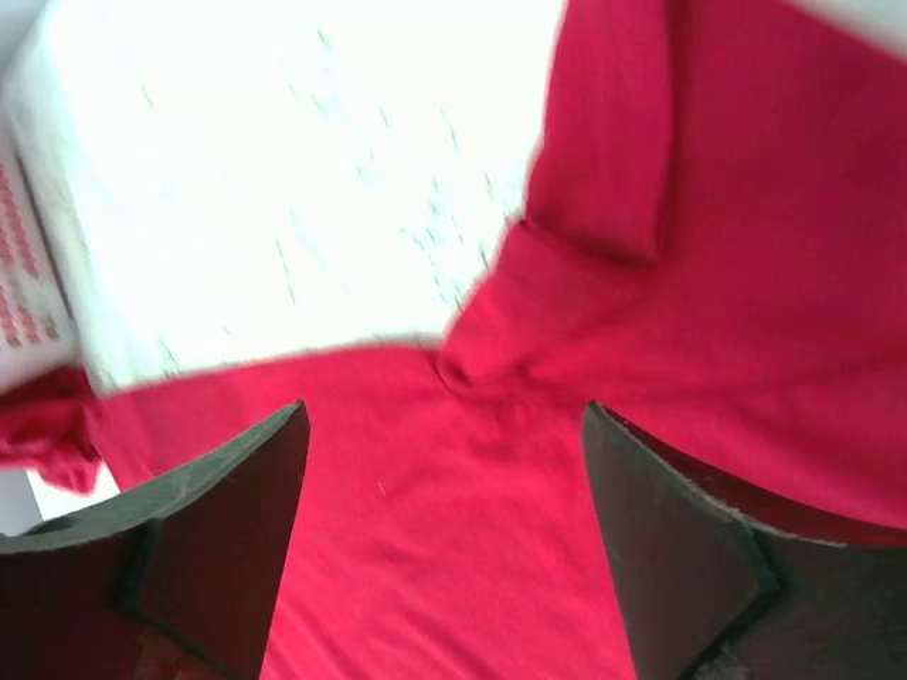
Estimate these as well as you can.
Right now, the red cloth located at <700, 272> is 8.7 cm from the gripper tips.
